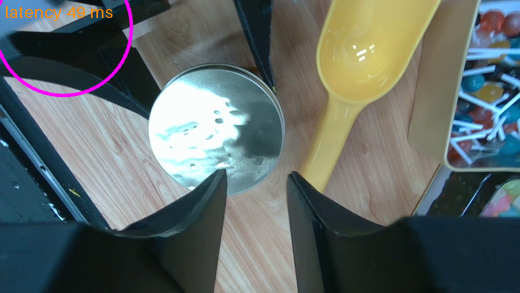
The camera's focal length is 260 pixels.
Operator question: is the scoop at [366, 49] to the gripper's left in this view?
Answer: No.
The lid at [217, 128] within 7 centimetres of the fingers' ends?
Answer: Yes.
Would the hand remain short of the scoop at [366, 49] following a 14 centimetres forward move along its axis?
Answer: No.
